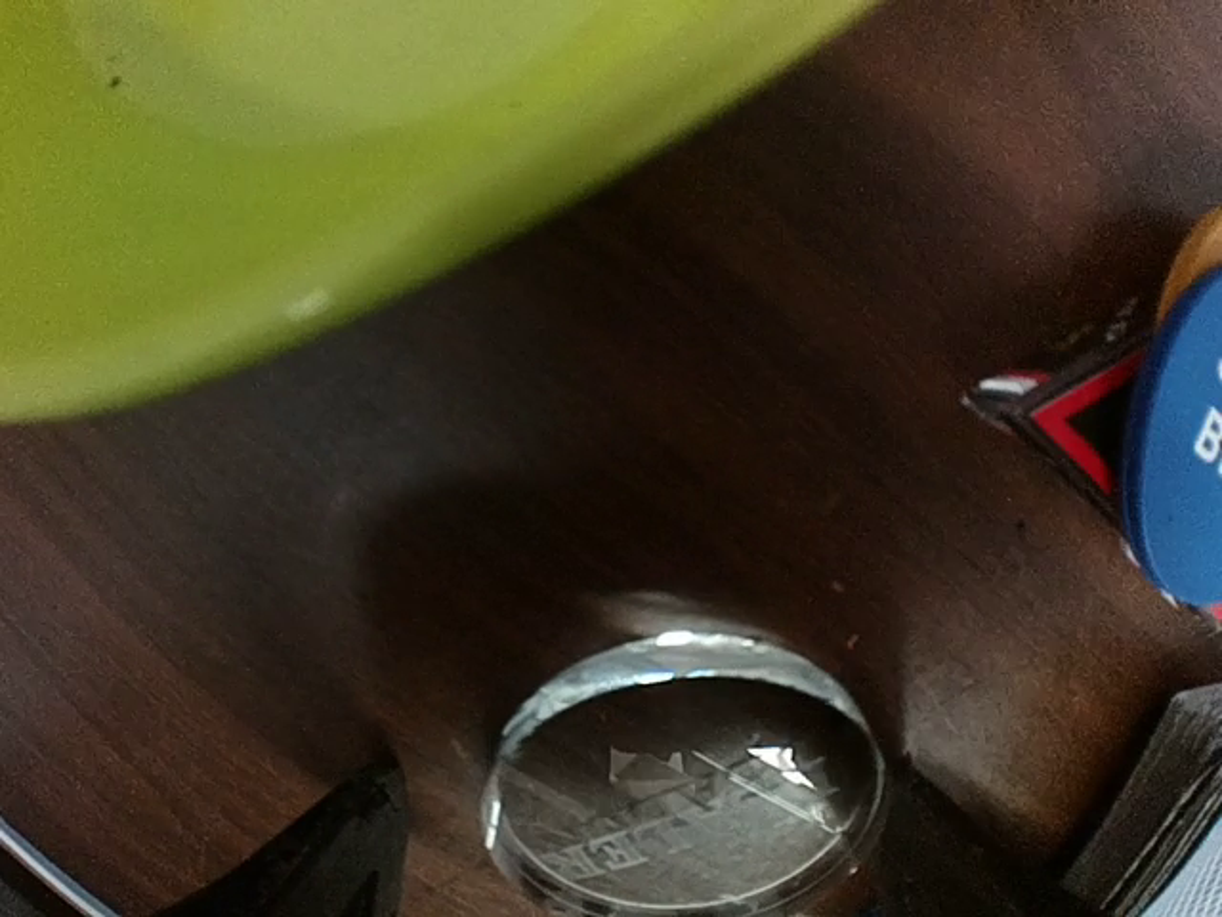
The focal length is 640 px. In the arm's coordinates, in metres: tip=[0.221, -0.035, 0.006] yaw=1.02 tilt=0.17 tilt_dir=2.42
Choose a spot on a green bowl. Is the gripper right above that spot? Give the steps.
Green bowl: pixel (193, 132)
Spot straight below the gripper: (635, 805)
Error right in the image ≈ -0.052 m
Error up in the image ≈ 0.100 m
Image right, in the arm's axes = (cos(yaw), sin(yaw)) = (cos(1.02), sin(1.02)) = (0.523, 0.852)
Image up, in the arm's axes = (-sin(yaw), cos(yaw)) = (-0.852, 0.523)
Move = error right * image right + error up * image up = -0.052 * (0.523, 0.852) + 0.100 * (-0.852, 0.523) = (-0.112, 0.008) m
New position = tip + move = (0.221, -0.035) + (-0.112, 0.008) = (0.109, -0.027) m
Distance to move = sqrt((-0.112)^2 + 0.008^2) = 0.112 m
Lined up (within 0.02 m)? 0.112 >= 0.02, so no
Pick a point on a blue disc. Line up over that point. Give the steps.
Blue disc: pixel (1173, 438)
Spot straight below the gripper: (635, 805)
Error right in the image ≈ 0.065 m
Error up in the image ≈ 0.063 m
Image right, in the arm's axes = (cos(yaw), sin(yaw)) = (cos(1.02), sin(1.02)) = (0.523, 0.852)
Image up, in the arm's axes = (-sin(yaw), cos(yaw)) = (-0.852, 0.523)
Move = error right * image right + error up * image up = 0.065 * (0.523, 0.852) + 0.063 * (-0.852, 0.523) = (-0.020, 0.088) m
New position = tip + move = (0.221, -0.035) + (-0.020, 0.088) = (0.201, 0.053) m
Distance to move = sqrt((-0.020)^2 + 0.088^2) = 0.090 m
Already lined up (within 0.02 m)? 0.090 >= 0.02, so no
